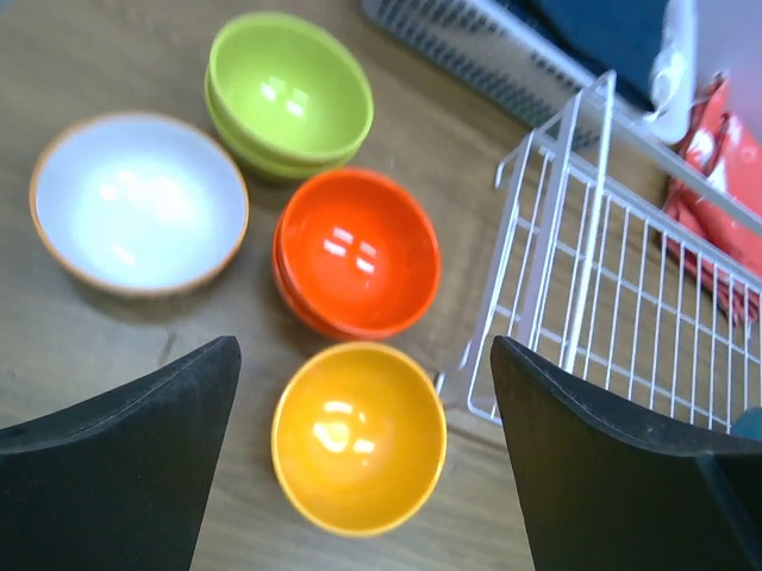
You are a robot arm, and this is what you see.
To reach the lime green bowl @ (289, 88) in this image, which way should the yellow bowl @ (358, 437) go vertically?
up

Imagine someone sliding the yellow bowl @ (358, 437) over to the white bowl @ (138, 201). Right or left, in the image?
left

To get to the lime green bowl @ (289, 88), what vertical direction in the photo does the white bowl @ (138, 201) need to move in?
up

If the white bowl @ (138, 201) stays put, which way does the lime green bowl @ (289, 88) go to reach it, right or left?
left

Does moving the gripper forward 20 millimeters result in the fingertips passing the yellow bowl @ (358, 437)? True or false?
false

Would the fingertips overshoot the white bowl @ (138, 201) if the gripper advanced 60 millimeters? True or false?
false

